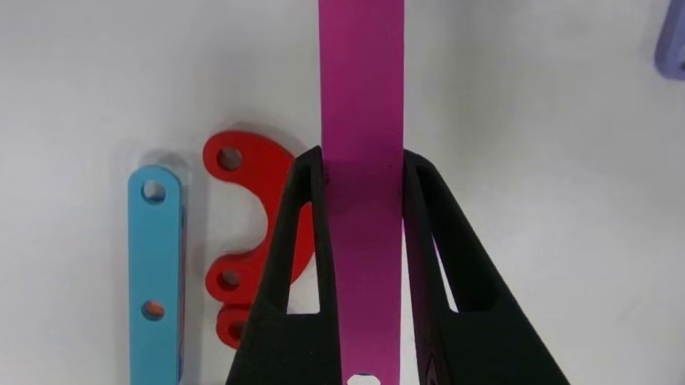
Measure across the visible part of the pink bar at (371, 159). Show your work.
Physical size: about 2.0 cm
Endpoints: (323, 159), (402, 159)
Size in the image = 402 - 323 = 79 px
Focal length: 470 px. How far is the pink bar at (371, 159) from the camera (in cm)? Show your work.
Distance from the camera = focal length * physical size / size in the image = 470 * 2.0 / 79 = 11.9 cm
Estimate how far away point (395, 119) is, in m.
0.12
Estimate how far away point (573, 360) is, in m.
0.20
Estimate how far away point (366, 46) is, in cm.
11.1
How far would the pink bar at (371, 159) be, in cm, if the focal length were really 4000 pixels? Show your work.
Distance from the camera = focal length * physical size / size in the image = 4000 * 2.0 / 79 = 101.3 cm
